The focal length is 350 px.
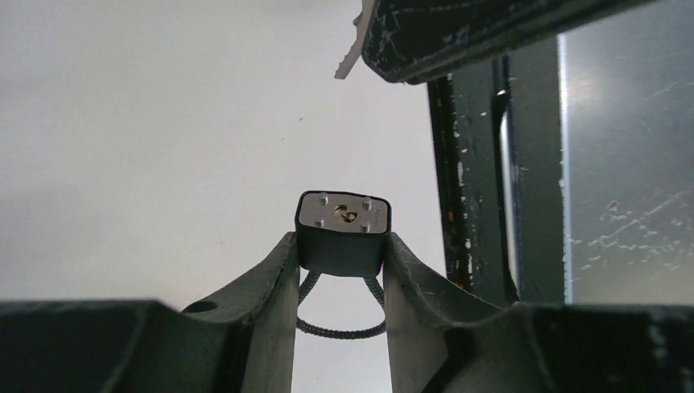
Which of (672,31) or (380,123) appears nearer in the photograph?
(380,123)

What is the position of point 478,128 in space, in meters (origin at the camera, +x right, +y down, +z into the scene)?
(0.123, -0.066, 0.334)

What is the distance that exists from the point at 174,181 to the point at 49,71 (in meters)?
0.11

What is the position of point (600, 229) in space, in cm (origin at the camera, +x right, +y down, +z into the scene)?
(28.6, 3.7, 39.8)

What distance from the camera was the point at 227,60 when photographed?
270 millimetres

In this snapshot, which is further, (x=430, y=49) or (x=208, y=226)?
(x=208, y=226)

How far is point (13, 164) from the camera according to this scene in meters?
0.25

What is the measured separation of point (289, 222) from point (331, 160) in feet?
0.21

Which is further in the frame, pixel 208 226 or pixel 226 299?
pixel 208 226

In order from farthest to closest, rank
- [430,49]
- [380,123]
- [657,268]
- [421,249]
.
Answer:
[657,268] → [421,249] → [380,123] → [430,49]

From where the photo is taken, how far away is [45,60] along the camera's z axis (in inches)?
9.45

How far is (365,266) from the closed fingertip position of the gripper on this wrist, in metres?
0.02

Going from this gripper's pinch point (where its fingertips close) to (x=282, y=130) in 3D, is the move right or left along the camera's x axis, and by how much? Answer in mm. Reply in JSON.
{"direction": "left", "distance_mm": 53}

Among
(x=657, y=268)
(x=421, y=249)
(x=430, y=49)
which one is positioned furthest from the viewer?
(x=657, y=268)

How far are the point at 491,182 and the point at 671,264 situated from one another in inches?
11.79

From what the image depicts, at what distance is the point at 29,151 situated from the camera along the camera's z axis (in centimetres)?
24.8

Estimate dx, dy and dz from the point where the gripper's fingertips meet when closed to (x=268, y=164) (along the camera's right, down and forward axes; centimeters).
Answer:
(-6.6, -4.5, 14.4)

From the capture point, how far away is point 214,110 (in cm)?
27.4

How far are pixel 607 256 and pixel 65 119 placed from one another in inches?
21.50

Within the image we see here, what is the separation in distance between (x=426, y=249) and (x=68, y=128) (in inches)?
12.38

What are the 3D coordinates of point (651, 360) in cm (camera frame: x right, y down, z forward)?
(2.7, 1.5, 3.1)

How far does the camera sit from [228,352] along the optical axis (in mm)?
52

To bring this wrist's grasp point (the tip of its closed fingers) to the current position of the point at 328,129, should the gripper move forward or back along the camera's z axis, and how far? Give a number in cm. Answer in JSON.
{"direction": "forward", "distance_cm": 15.2}

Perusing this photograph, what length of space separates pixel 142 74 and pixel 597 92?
42.3 centimetres

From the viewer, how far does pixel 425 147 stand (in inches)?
12.95

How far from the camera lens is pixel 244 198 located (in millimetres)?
294

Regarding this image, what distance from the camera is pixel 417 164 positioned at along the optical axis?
330mm
